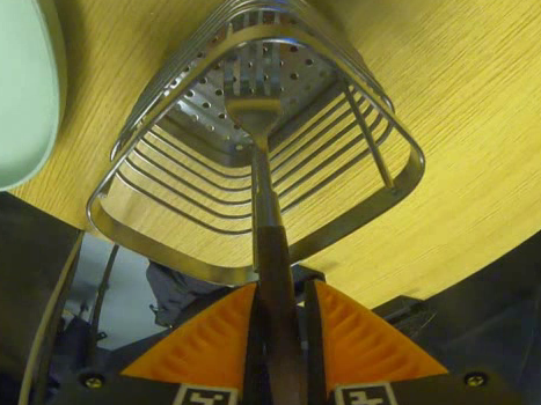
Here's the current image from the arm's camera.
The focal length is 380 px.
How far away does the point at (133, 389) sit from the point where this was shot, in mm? The point at (133, 389) appears at a camera distance of 76 millimetres.
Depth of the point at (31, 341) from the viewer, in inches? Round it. Relative to the camera, the point at (31, 341) sits at a depth of 12 inches.
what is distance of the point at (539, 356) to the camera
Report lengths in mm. The point at (539, 356) has a depth from the camera of 466 millimetres.
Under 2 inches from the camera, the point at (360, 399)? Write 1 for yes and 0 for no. 0
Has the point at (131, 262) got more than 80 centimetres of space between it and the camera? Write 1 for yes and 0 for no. 1
